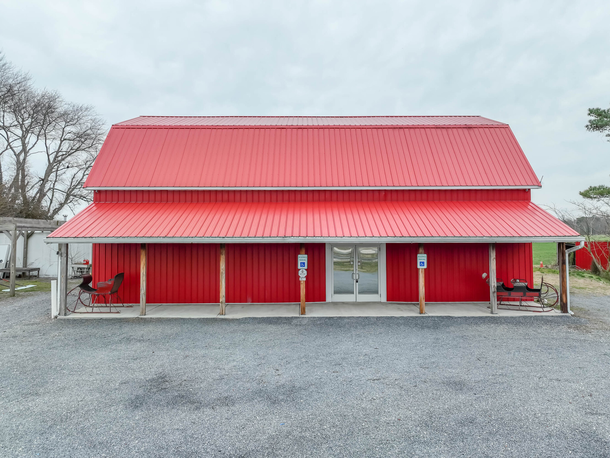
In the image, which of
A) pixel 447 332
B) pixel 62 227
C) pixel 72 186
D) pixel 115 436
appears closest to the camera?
pixel 115 436

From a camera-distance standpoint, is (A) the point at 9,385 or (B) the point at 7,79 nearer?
(A) the point at 9,385

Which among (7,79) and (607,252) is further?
(7,79)

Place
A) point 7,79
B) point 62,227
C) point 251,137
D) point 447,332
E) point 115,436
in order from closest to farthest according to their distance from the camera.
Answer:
1. point 115,436
2. point 447,332
3. point 62,227
4. point 251,137
5. point 7,79

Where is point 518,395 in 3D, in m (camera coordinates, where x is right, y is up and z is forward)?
(3.22, -2.50, 4.49)

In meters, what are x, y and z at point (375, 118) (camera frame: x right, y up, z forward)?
(3.51, 5.50, 14.74)

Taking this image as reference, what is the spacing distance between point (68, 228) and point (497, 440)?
35.4 feet

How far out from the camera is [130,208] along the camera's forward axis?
994 centimetres

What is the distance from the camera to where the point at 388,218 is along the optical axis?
30.5 feet

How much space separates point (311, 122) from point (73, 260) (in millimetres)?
16067

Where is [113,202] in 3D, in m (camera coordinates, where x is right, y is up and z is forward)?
(-6.70, 0.93, 10.40)

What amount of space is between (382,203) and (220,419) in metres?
8.23

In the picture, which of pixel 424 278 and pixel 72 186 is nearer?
pixel 424 278

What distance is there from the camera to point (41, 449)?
11.1 ft

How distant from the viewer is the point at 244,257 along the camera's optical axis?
10.1 metres

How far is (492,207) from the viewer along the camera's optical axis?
32.9 ft

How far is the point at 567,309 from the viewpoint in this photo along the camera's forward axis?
883cm

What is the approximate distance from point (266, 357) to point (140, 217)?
247 inches

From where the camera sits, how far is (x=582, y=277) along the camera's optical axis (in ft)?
50.1

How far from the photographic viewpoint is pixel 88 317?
8.78 meters

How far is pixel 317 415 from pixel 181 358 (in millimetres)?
3262

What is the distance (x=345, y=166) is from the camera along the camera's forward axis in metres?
10.9

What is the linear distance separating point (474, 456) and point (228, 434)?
279 centimetres
